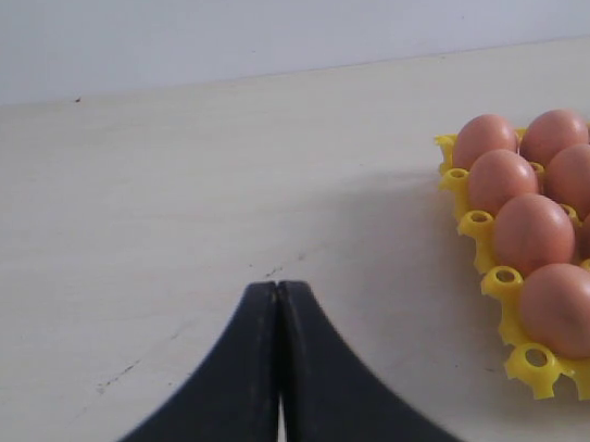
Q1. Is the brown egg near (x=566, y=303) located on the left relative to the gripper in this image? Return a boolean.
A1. false

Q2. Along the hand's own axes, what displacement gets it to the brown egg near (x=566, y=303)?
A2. 135 mm right, 70 mm down and 113 mm forward

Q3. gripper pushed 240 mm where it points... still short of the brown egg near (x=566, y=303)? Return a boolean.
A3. false

